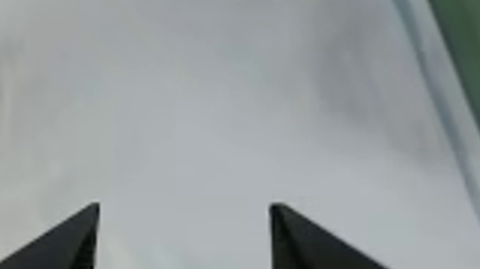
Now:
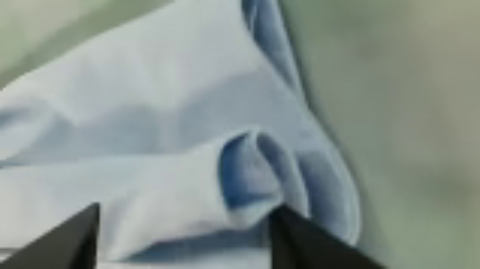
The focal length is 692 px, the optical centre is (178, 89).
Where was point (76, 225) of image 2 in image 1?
on the gripper
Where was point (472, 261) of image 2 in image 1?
out of view
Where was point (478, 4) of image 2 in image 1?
out of view
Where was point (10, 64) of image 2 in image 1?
out of view
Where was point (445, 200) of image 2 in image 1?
out of view
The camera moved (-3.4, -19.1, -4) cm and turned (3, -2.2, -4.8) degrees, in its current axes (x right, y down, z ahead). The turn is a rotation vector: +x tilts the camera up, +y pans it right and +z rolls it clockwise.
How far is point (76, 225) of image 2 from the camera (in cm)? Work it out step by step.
Same point in image 1: it moves with the camera, so can't triangulate
Depth by eye ≈ 17.5 cm
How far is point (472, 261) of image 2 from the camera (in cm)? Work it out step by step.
Same point in image 1: out of view, so can't triangulate
Depth by eye ≈ 16.8 cm
